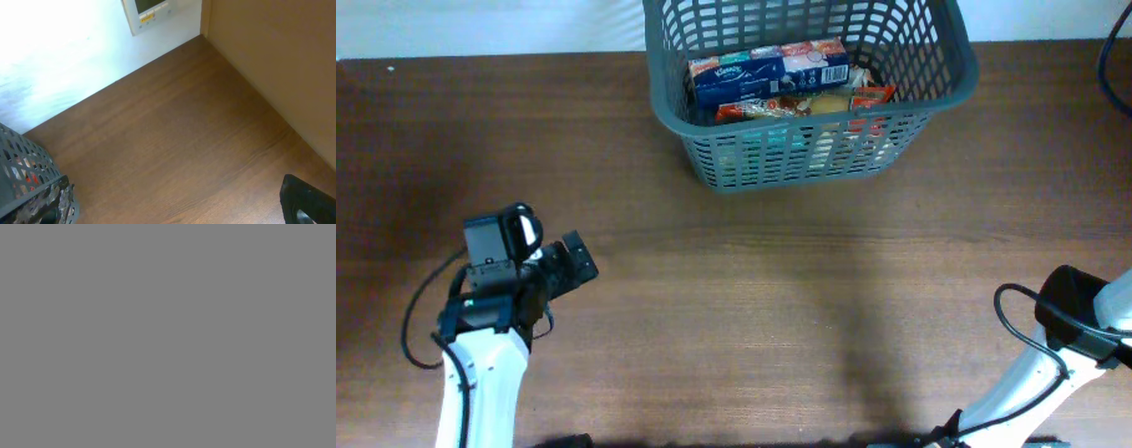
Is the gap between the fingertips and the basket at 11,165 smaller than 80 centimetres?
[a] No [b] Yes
[b]
